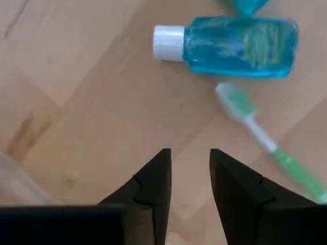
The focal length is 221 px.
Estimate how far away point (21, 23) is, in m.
0.164
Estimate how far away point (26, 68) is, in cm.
17.2
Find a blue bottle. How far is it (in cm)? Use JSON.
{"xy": [241, 46], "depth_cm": 13.4}
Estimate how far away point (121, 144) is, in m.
0.178
